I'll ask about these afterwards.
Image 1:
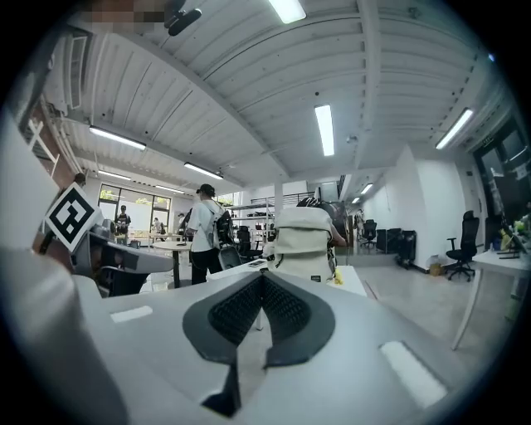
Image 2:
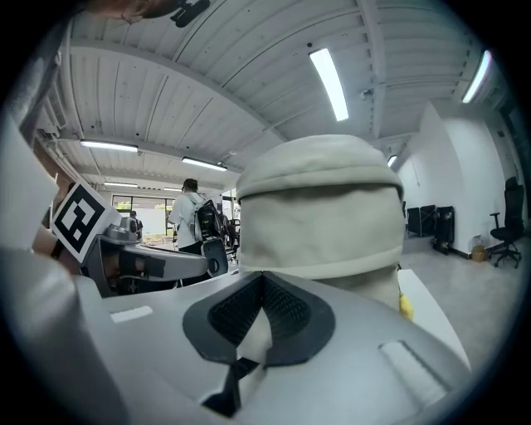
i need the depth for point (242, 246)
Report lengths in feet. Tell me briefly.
0.6 feet from the camera.

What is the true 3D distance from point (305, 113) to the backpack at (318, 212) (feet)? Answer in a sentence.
The distance is about 8.5 feet.

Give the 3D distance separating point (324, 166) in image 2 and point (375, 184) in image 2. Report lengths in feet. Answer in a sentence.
My estimate is 0.2 feet.

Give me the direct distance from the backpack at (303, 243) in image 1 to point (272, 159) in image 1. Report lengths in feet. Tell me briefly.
About 9.0 feet apart.

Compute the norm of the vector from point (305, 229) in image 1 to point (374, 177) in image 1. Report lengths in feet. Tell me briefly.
15.9 feet

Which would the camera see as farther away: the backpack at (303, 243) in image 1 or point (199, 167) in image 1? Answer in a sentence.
It's point (199, 167) in image 1.

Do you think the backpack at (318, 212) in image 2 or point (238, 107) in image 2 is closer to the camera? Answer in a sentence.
The backpack at (318, 212) in image 2 is closest.

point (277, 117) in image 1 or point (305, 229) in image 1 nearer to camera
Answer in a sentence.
That's point (305, 229) in image 1.

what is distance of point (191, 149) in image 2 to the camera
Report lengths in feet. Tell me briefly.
8.5 feet, roughly.

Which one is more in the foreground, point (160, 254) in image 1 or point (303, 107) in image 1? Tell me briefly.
Looks like point (160, 254) in image 1.

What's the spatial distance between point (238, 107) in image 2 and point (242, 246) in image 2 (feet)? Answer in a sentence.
That's roughly 6.9 feet.

